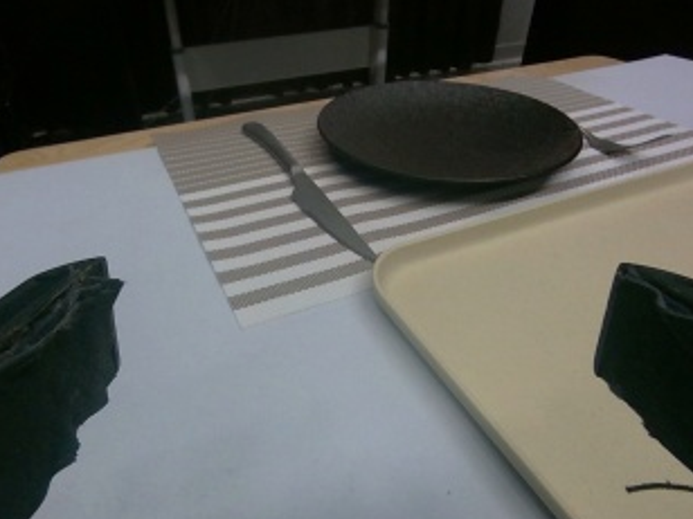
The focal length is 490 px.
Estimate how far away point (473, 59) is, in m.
2.66
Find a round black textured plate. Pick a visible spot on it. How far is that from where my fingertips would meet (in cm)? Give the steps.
Where the fingertips would meet: at (352, 293), depth ≈ 11.4 cm
Round black textured plate: at (428, 131), depth ≈ 42.2 cm
Ahead = object depth - fingertip depth = 42.2 - 11.4 = 30.8 cm
Right of the fingertips ≈ 9.2 cm
Down from the fingertips ≈ -12.0 cm
Straight-line distance = √(ahead² + right² + down²) = √(30.8² + 9.2² + (-12.0)²) = 34.3 cm
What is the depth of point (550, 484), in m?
0.17
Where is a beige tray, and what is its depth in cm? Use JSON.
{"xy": [493, 288], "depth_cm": 26.5}
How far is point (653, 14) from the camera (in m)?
1.15
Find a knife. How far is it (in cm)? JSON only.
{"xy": [309, 196], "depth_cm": 34.8}
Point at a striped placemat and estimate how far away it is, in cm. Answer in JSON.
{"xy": [282, 266], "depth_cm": 28.8}
